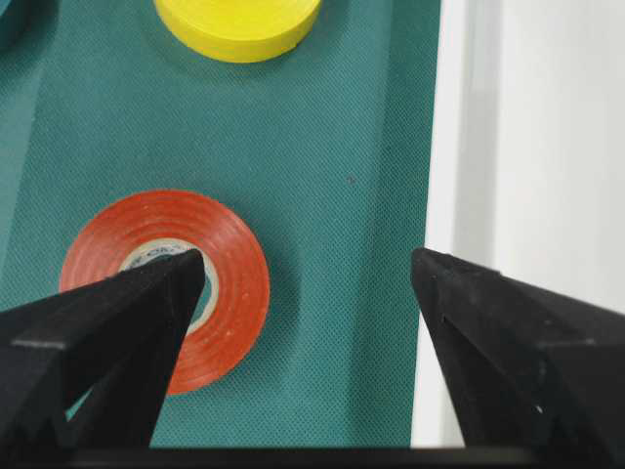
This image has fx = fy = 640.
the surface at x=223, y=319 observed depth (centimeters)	22.8
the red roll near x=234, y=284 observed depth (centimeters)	23.1
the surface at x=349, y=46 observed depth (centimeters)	27.8
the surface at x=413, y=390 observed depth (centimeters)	25.0
